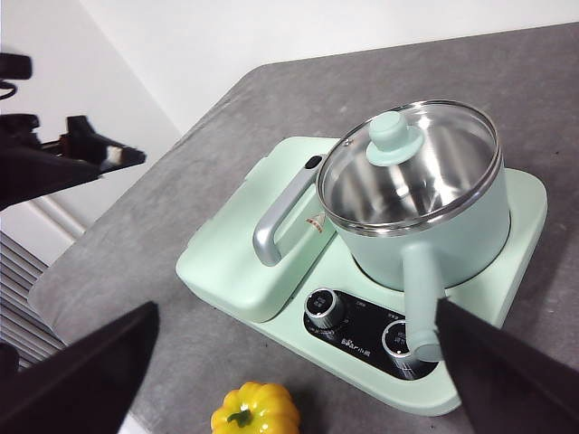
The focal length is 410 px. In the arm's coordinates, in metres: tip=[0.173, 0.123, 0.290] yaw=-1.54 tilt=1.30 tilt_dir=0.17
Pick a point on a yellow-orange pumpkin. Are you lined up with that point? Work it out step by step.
Yellow-orange pumpkin: pixel (255, 409)
Where the gripper would land if it went straight down: below the picture
Gap right in the picture: about -0.150 m
Gap up in the picture: about 0.098 m
Picture right, in the arm's axes = (cos(yaw), sin(yaw)) = (cos(-1.54), sin(-1.54)) = (0.031, -1.000)
Picture up, in the arm's axes = (-sin(yaw), cos(yaw)) = (1.000, 0.031)
Move = gap right * picture right + gap up * picture up = -0.150 * (0.031, -1.000) + 0.098 * (1.000, 0.031) = (0.093, 0.153) m
New position = tip + move = (0.173, 0.123) + (0.093, 0.153) = (0.266, 0.276) m
Length of the move = sqrt(0.093^2 + 0.153^2) = 0.179 m
Lined up (within 0.02 m)? 0.179 >= 0.02, so no
